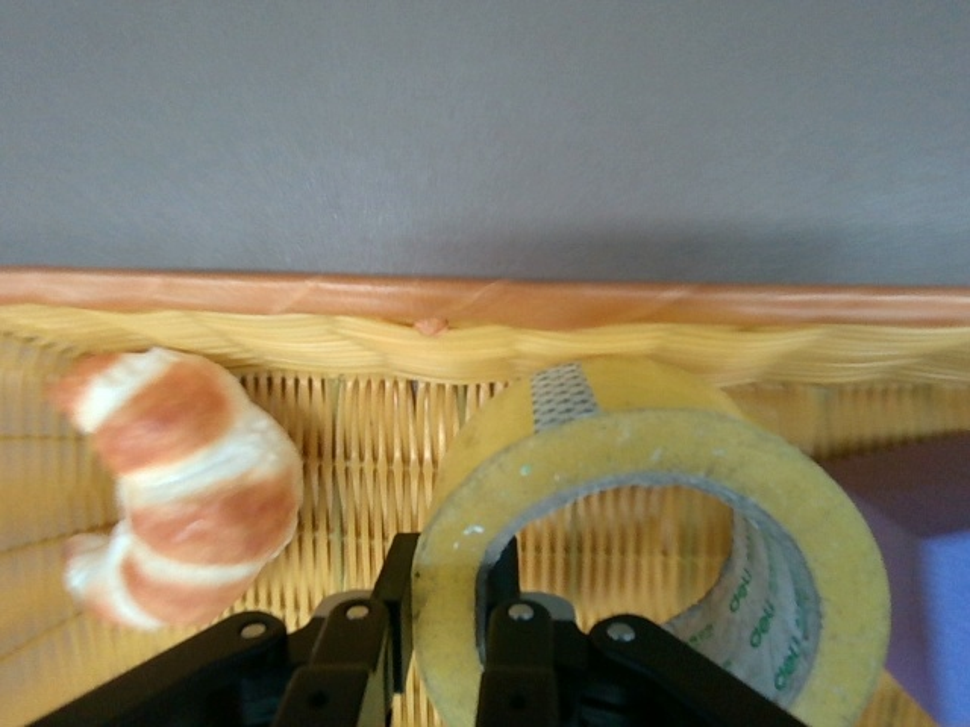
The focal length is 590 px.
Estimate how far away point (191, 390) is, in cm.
18.1
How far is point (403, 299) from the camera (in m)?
0.152
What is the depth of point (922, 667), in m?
0.169
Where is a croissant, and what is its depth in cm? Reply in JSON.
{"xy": [182, 485], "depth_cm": 17.6}
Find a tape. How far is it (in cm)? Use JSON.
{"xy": [652, 500], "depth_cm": 22.4}
